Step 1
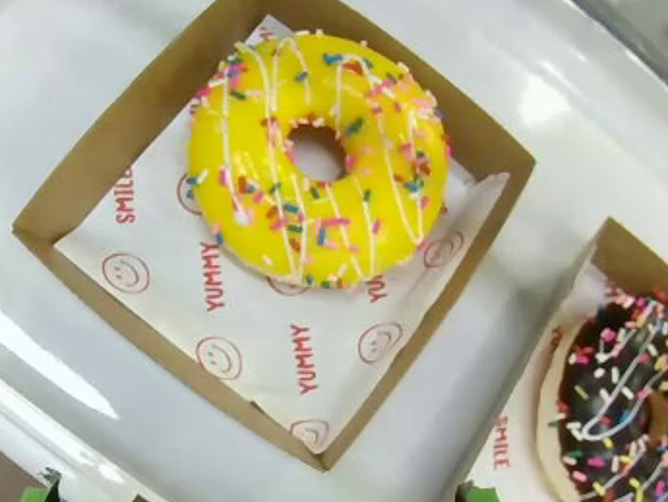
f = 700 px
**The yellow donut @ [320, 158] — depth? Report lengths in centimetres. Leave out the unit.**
26.0

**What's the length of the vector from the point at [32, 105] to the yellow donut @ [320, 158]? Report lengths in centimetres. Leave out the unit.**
10.9

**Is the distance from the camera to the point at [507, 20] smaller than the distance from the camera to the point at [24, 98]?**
No

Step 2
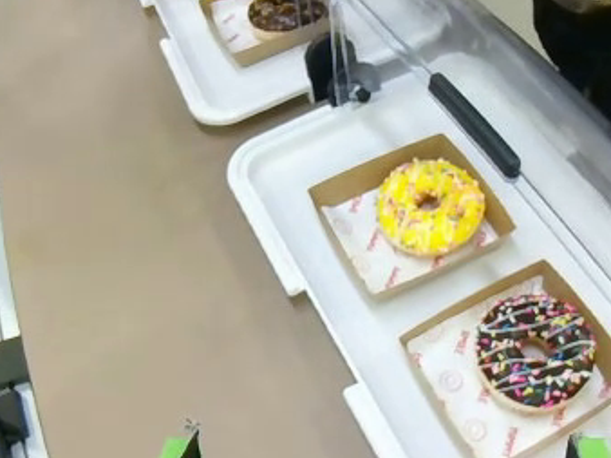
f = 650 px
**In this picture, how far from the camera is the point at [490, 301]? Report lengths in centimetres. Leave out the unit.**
50.9

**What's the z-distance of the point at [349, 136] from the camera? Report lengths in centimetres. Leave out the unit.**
64.4

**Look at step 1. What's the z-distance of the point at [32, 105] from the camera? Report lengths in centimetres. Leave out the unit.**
23.9

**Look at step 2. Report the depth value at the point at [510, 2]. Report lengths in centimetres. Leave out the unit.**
211.9

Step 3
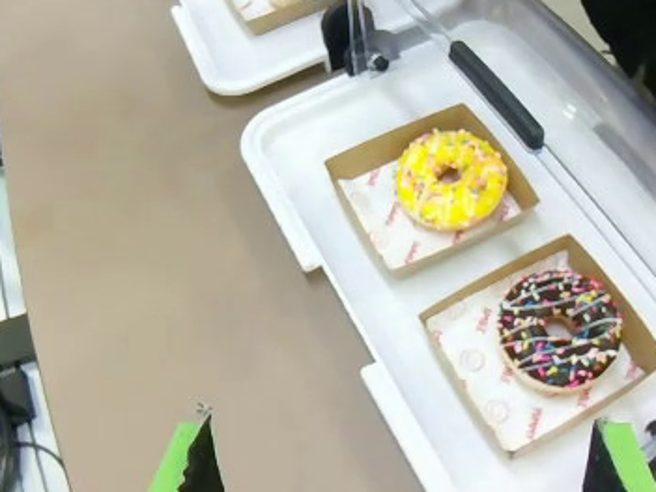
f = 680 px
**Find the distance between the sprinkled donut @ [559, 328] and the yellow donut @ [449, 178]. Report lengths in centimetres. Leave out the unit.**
16.3

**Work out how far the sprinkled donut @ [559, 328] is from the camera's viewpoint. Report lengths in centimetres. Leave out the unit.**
46.4

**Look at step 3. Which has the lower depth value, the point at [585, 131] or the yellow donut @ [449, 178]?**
point at [585, 131]

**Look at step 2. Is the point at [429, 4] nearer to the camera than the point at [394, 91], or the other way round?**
point at [429, 4]

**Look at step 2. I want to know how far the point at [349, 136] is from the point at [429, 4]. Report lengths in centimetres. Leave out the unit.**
16.2

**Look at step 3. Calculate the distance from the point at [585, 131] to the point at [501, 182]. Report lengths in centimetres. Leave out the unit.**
15.0

